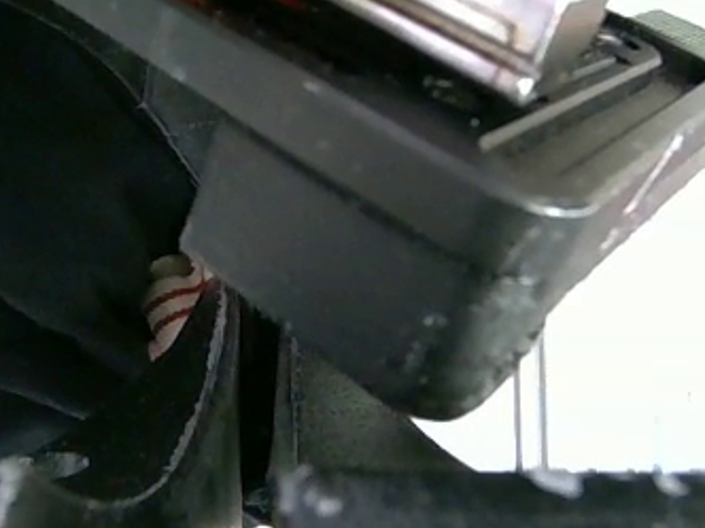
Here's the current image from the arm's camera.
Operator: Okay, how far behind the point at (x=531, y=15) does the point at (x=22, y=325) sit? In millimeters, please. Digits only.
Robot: 90
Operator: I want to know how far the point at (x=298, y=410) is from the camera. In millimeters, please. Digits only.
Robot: 87
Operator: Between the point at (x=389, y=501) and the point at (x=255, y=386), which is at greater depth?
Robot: point at (x=255, y=386)
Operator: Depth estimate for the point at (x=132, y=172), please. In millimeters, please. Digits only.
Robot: 152
